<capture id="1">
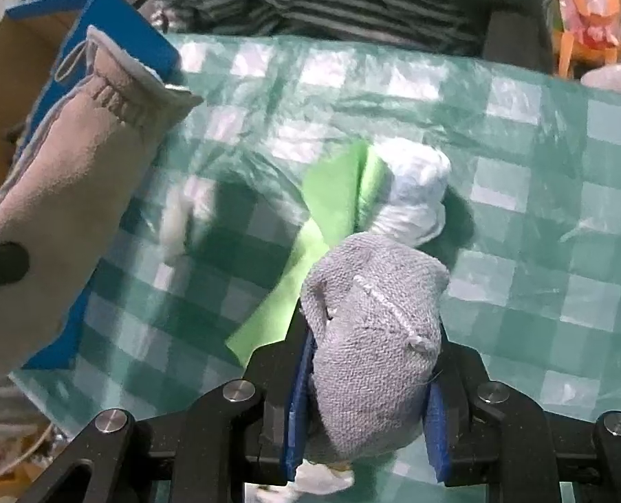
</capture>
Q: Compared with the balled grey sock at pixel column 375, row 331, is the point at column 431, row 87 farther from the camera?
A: Yes
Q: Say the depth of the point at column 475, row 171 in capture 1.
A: 24.5 cm
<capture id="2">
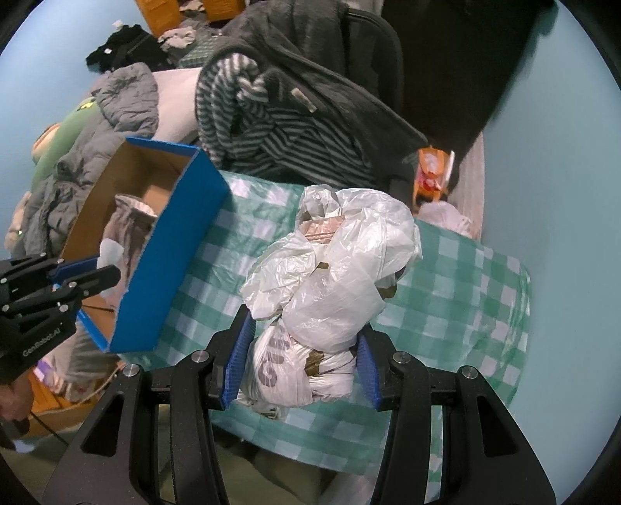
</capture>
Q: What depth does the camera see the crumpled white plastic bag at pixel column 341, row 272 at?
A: 8.6 cm
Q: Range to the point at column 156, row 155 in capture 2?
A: 34.7 cm
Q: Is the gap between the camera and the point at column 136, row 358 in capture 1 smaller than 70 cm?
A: Yes
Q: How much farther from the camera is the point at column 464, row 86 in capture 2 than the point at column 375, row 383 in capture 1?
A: 47.3 cm
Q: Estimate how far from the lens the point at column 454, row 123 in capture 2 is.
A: 74.0 cm
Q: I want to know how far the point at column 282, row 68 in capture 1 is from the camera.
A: 30.5 cm
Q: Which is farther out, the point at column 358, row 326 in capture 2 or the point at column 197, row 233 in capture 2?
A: The point at column 197, row 233 in capture 2
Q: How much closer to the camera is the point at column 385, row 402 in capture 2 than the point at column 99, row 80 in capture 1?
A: 11.3 cm
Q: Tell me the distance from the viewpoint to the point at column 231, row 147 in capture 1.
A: 30.7 cm
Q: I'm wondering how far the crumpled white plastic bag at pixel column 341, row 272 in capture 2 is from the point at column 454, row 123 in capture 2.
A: 105.4 cm
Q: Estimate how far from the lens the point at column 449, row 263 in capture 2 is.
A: 30.5 cm
